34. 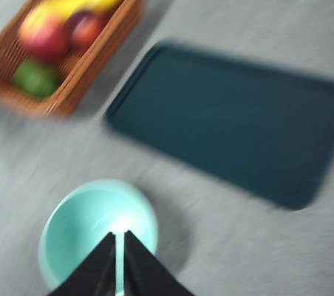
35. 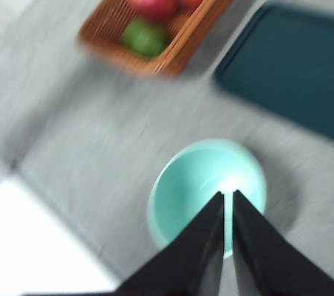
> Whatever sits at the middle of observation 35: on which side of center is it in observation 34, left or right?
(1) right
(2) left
2
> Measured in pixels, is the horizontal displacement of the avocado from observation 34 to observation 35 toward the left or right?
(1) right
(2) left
1
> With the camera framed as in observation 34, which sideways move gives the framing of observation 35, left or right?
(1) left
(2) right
1
